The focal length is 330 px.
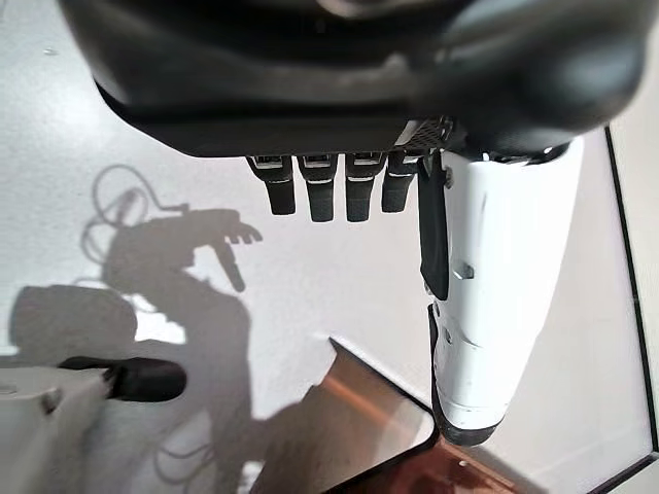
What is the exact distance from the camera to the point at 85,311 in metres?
0.535

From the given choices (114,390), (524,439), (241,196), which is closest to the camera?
(114,390)

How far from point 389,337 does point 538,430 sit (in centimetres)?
58.7

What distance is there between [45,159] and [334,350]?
614 millimetres

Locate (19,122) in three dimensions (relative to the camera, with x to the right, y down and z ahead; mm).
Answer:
(-510, -190, 531)

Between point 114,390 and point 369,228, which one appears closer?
point 114,390

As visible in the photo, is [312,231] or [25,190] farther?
[312,231]

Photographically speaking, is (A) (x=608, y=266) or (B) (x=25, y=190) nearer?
(B) (x=25, y=190)

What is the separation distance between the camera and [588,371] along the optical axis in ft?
3.631

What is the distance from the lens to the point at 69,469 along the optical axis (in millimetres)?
497

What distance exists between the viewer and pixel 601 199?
1302mm

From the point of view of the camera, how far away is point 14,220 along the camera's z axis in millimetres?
512

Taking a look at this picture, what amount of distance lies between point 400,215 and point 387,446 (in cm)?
52.5

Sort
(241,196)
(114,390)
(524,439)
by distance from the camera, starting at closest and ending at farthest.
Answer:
(114,390), (241,196), (524,439)

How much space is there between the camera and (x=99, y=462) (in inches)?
20.19

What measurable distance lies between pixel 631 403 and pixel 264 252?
4.671 ft

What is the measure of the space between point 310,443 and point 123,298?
17.21 inches

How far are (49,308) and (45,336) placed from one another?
42mm

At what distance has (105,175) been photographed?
57.3cm

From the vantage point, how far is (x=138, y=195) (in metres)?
0.592

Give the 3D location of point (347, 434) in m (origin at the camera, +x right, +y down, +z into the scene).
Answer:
(0.018, 0.398, 0.692)

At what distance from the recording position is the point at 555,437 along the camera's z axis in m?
0.989

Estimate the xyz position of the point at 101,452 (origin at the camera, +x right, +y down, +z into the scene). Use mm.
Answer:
(-367, 325, 516)
